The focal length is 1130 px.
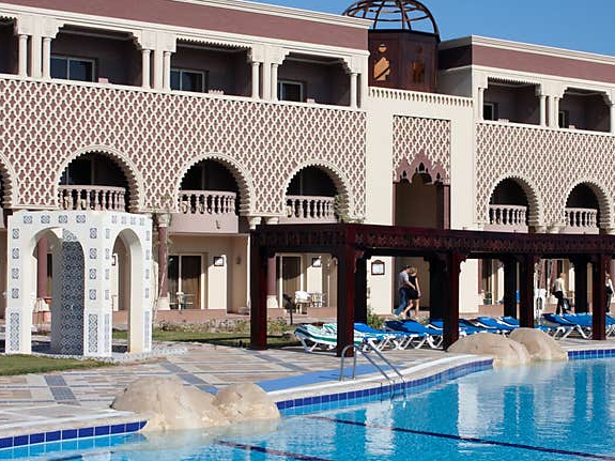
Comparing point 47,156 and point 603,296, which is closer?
point 603,296

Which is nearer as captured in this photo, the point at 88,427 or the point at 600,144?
the point at 88,427

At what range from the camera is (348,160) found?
32.7 meters

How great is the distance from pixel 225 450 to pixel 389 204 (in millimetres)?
23810

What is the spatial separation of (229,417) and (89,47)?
20666mm

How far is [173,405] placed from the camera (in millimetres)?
11125

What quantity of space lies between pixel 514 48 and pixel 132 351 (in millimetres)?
21262

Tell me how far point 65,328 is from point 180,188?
43.2 ft

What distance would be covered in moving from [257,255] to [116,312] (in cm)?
1065

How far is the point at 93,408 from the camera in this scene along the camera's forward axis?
11.6 metres

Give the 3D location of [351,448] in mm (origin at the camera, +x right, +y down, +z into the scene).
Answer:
(409, 2035, 10506)

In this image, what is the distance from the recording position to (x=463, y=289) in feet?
115

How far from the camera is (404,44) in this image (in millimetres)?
34902

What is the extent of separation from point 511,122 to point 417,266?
18.6 feet

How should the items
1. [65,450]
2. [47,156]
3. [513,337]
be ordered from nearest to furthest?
[65,450] < [513,337] < [47,156]

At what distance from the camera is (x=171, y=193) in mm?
29869

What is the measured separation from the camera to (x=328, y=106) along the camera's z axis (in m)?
32.2

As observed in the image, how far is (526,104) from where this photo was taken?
37742 millimetres

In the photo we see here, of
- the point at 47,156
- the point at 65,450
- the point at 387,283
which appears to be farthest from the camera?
the point at 387,283

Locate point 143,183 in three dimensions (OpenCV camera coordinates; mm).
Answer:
(-4227, -1213, 29456)

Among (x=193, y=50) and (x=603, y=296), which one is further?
(x=193, y=50)

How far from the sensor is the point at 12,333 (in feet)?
58.4

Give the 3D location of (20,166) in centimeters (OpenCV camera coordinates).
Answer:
(-691, -154, 2757)
